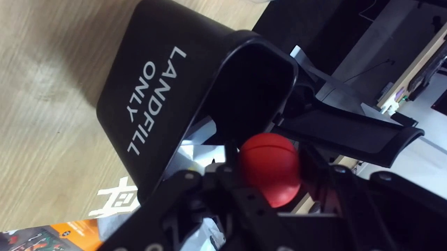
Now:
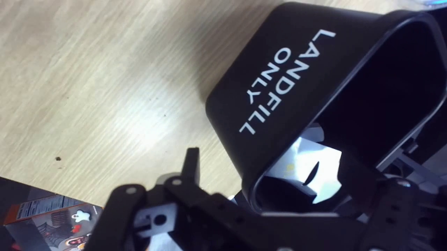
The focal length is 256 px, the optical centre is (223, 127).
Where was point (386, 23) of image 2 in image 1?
[219, 53]
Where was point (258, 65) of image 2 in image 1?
[132, 76]
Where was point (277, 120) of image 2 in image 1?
[154, 142]
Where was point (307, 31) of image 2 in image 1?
[165, 45]
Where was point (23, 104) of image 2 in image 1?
out of view
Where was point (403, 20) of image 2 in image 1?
[232, 47]
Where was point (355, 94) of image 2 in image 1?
[236, 79]
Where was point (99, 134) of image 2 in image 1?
out of view
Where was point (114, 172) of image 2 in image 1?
[24, 196]
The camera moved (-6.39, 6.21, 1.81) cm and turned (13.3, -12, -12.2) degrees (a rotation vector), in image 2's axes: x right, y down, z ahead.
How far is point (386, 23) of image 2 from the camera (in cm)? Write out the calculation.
In image 1: (219, 53)
Lens distortion: small
Without the rotation = (219, 53) rotated by (-13.3, 12, 12.2) degrees = (282, 120)
Shift in x = 282 - 386 = -104 px
Pixels from centre = 282 - 223 = 59 px
Depth = (focal length * move right - pixels from centre * move ahead) / shift = (256 * (-6.39) - 59 * 1.81) / (-104) = (-1635.84 - 106.79) / (-104) = -1742.63 / (-104) = 16.8 cm
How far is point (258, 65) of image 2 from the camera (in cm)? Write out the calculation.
In image 1: (132, 76)
Lens distortion: small
Without the rotation = (132, 76) rotated by (-13.3, 12, 12.2) degrees = (196, 126)
Shift in x = 196 - 258 = -62 px
Pixels from centre = 196 - 223 = -27 px
Depth = (focal length * move right - pixels from centre * move ahead) / shift = (256 * (-6.39) - (-27) * 1.81) / (-62) = (-1635.84 - (-48.87)) / (-62) = -1586.97 / (-62) = 25.6 cm
